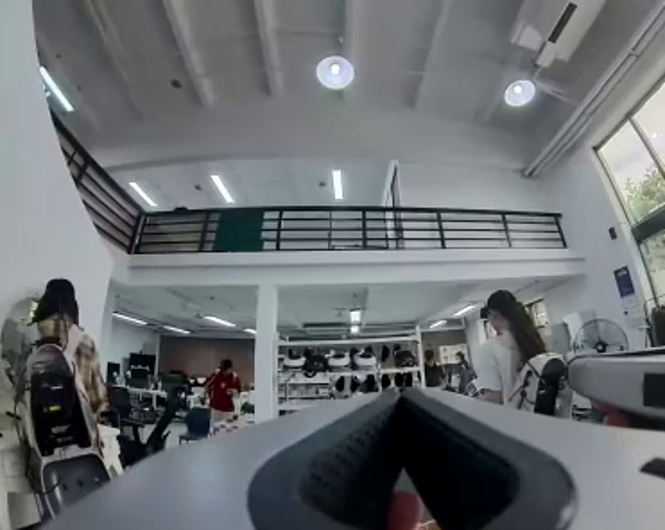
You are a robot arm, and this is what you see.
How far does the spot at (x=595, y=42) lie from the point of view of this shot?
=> 207.5 centimetres
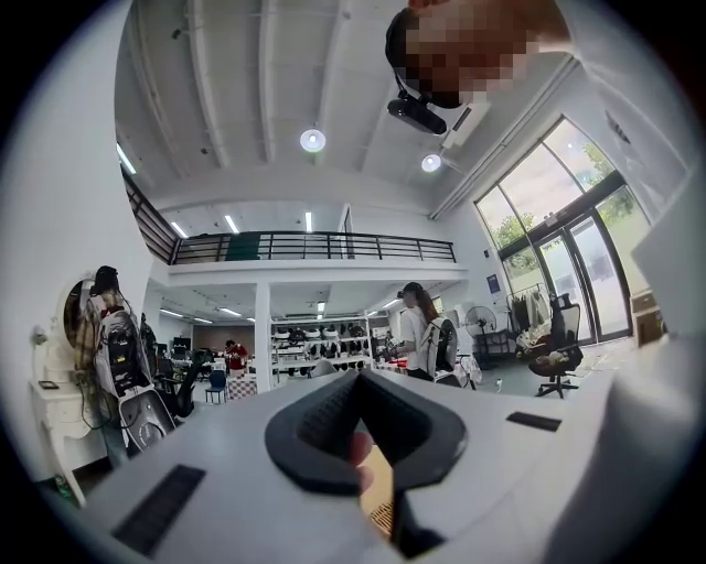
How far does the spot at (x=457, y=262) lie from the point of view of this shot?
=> 460.2 centimetres
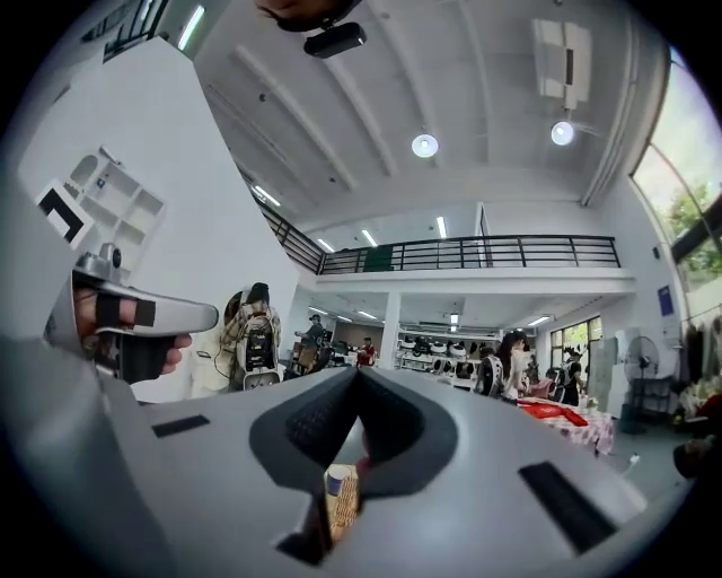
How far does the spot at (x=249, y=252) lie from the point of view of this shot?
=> 177.7 centimetres
